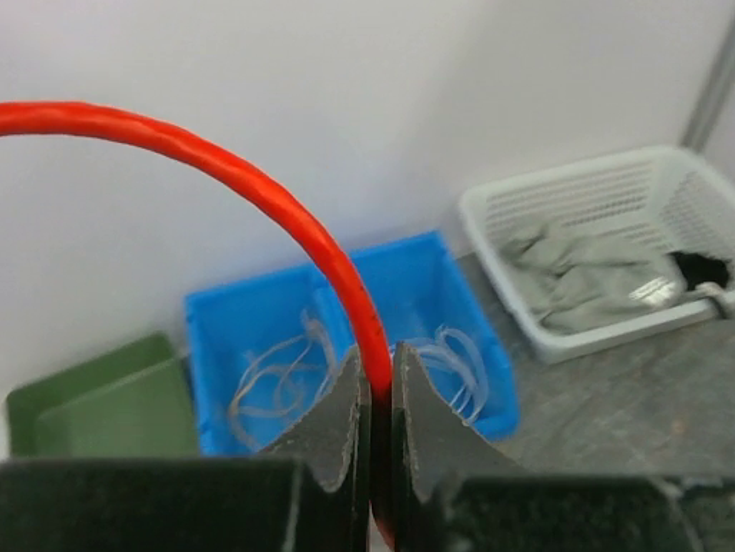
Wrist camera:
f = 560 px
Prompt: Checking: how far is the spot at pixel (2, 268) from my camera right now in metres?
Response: 0.574

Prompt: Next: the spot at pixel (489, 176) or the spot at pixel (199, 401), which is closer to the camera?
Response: spot at pixel (199, 401)

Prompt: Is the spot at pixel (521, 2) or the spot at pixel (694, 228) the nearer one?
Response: spot at pixel (521, 2)

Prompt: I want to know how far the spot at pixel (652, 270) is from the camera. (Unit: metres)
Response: 0.630

